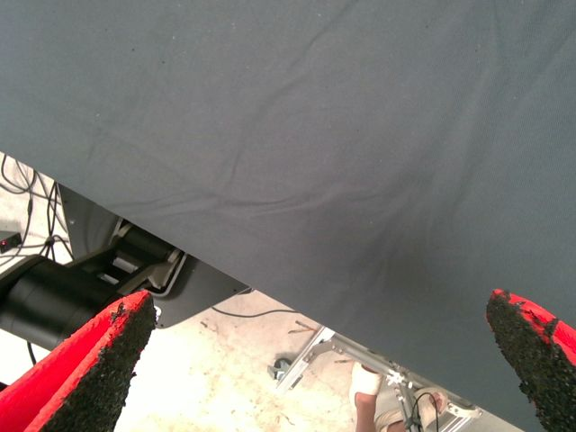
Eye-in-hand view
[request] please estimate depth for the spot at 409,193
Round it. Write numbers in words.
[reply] Thirty centimetres.
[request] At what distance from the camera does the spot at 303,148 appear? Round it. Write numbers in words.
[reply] Thirty centimetres.
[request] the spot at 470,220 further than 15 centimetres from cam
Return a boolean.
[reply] True
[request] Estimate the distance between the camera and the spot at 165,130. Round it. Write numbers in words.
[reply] Thirty centimetres.
